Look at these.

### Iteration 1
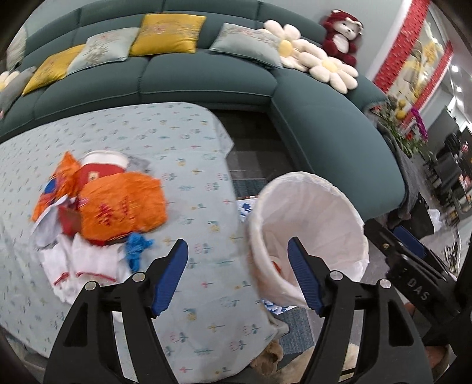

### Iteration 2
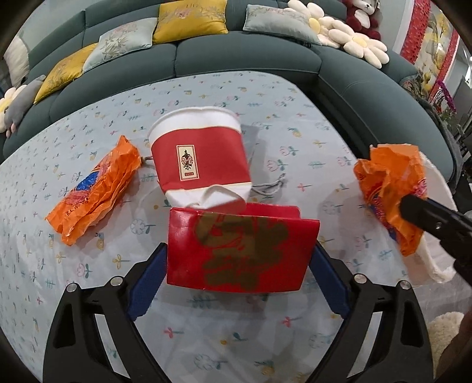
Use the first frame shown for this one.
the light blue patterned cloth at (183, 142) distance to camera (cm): 35.2
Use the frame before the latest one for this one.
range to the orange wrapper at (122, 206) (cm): 20.9
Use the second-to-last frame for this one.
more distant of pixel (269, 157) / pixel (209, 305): pixel (269, 157)
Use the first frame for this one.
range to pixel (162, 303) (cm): 6.8
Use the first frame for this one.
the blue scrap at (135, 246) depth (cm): 20.8
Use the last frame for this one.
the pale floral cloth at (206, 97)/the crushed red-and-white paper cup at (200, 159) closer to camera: crushed red-and-white paper cup
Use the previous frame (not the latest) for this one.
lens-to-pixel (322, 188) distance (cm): 35.2
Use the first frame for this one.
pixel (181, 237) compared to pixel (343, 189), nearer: pixel (181, 237)
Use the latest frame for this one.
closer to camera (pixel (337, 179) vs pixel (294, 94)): pixel (337, 179)
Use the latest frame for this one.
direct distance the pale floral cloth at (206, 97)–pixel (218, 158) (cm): 19.4
